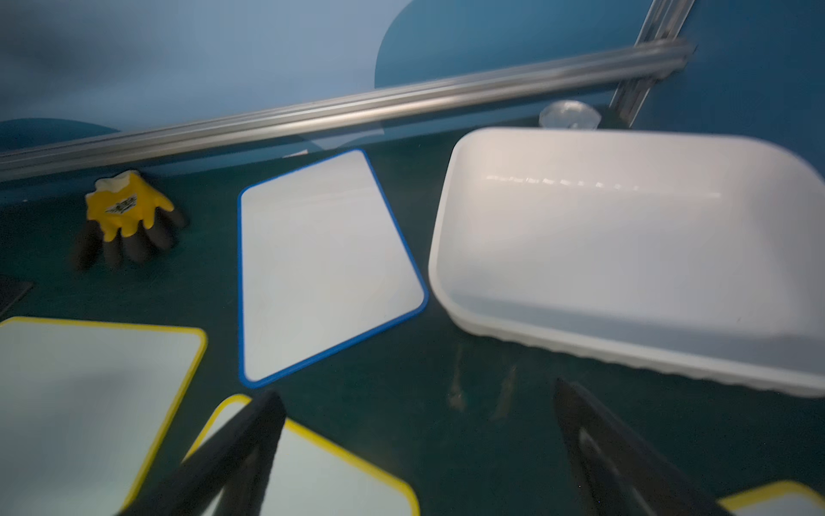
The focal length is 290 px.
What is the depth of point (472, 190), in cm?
40.2
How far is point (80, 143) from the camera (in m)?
0.448
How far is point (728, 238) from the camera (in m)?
0.317
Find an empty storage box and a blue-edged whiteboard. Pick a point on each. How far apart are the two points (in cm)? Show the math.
Empty storage box: pixel (625, 268), depth ≈ 32.0 cm
Blue-edged whiteboard: pixel (322, 268), depth ≈ 37.6 cm
Gap in the image plane ≈ 35.4 cm
Depth gap = 37.6 - 32.0 = 5.6 cm
Total distance = √(gap in the image plane² + depth gap²) = √(35.4² + 5.6²) = 35.8 cm
